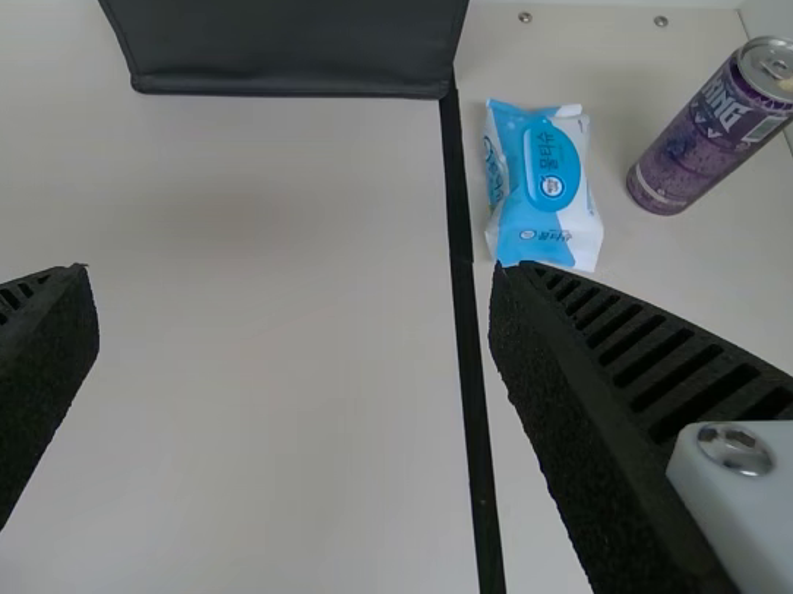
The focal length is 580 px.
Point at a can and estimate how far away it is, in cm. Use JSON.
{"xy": [751, 97], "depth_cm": 36.2}
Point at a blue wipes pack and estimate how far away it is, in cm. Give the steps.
Position in the image: (543, 212)
Endpoints: (488, 187), (588, 185)
Apparent size = √((588 - 488)² + (187 - 185)²) = 100 px
Physical size ≈ 7.8 cm
Depth = focal length × physical size / apparent size = 580 × 7.8 / 100 = 45.2 cm
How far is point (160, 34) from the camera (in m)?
0.480
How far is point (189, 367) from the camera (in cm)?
43.2
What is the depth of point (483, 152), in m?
0.520
